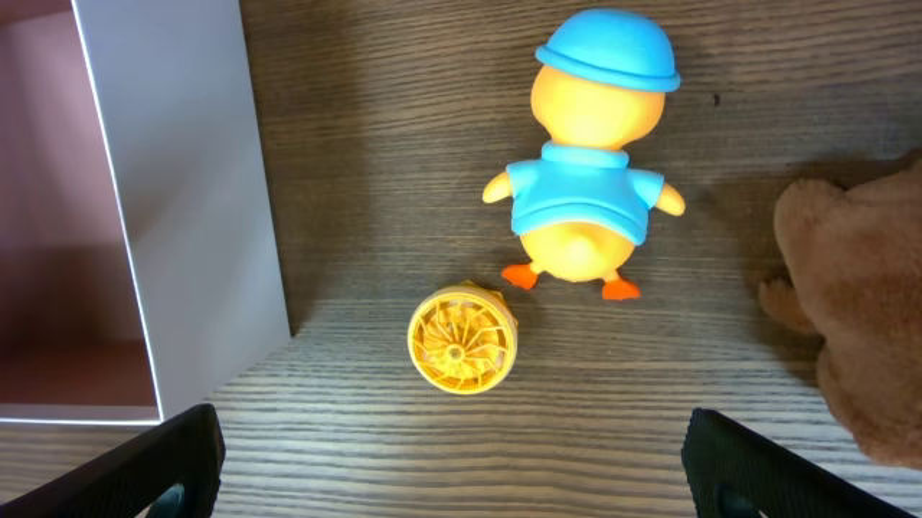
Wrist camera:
### How far up or down in the gripper frame must the TCP shift to be aligned with the brown plush toy?
up by 1.5 cm

### how far do the fingers have to go forward to get to the yellow toy wheel
11.0 cm

### Could you estimate how far the yellow duck is from the fingertips of the gripper?
10.8 cm

### if the hand moves 15 cm straight ahead, does it still fall short of the brown plush toy
no

### In which direction and by how much should the end effector translate sideways to align with the yellow toy wheel?
right by 0.2 cm

### To get my fingers lined up with the brown plush toy, which way and how far do I move sideways?
right by 12.9 cm

